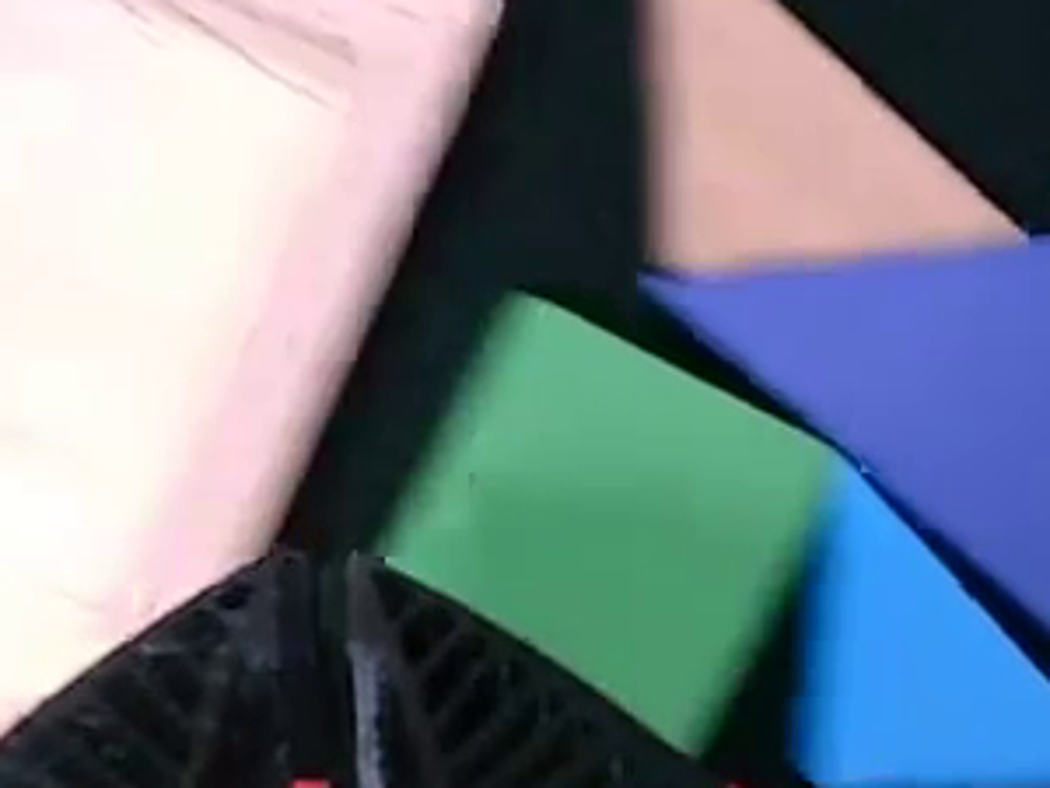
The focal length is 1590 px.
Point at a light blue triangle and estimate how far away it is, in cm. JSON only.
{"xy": [908, 674], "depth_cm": 16.5}
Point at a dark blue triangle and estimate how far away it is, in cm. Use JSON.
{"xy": [943, 401], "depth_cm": 16.3}
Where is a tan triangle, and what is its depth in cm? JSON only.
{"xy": [768, 141], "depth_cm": 15.9}
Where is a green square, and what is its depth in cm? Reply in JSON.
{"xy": [607, 516], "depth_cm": 15.8}
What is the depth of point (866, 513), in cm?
16.3
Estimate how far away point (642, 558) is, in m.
0.158
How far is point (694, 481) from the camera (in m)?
0.158
